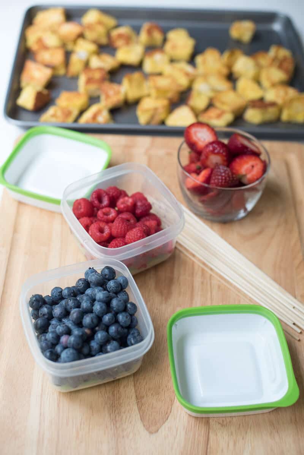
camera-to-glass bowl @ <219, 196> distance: 0.749 m.
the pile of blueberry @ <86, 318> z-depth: 0.626 m.
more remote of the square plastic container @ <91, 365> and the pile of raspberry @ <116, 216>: The pile of raspberry.
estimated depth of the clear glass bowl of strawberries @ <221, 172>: 0.738 m.
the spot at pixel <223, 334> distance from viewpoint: 0.704 m.
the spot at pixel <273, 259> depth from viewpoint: 0.766 m.
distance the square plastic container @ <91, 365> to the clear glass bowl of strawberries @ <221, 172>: 0.251 m.
